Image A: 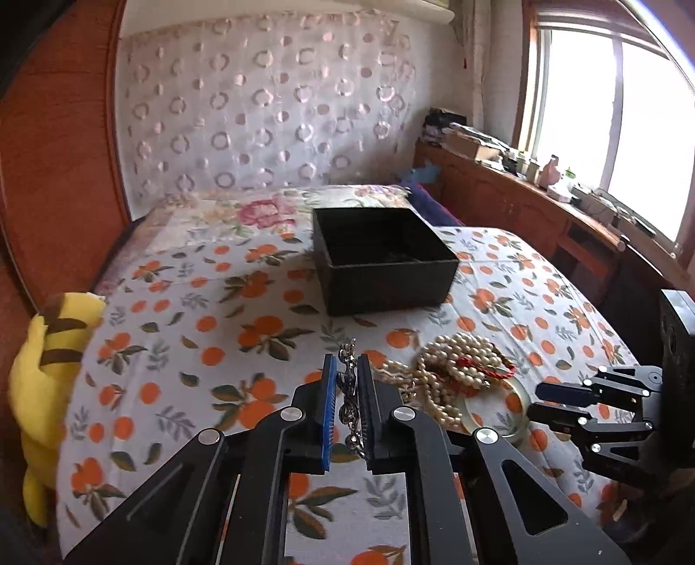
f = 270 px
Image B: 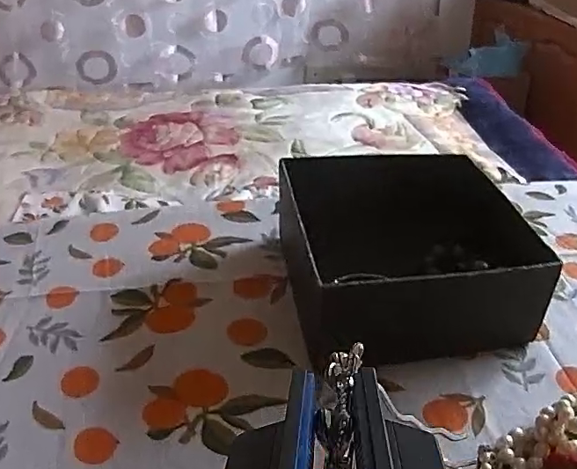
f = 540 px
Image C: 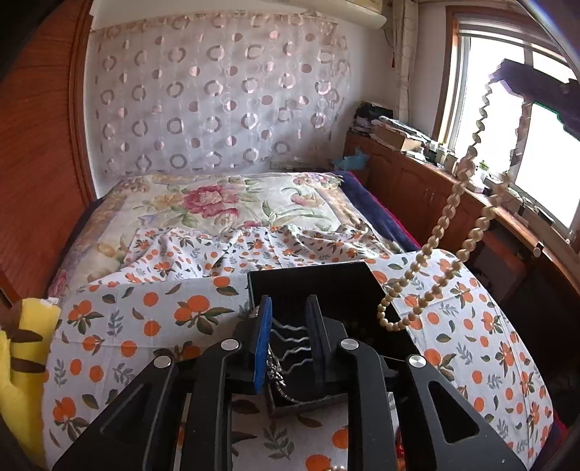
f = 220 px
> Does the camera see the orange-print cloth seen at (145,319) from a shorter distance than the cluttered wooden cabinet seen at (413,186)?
yep
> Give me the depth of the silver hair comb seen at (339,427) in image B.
Estimated at 10.6 cm.
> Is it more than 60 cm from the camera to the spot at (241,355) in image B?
nope
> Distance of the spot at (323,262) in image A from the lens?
That's 24.4 cm.
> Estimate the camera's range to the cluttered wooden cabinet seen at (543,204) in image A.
106.0 cm or so.
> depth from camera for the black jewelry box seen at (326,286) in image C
The depth is 23.2 cm.
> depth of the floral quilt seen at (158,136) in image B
Close to 117.1 cm.
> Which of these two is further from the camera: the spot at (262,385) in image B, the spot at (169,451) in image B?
The spot at (262,385) in image B sits farther back.
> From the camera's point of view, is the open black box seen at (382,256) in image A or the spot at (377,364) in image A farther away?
The open black box seen at (382,256) in image A.
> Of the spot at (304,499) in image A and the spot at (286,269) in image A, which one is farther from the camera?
The spot at (286,269) in image A, I'd say.
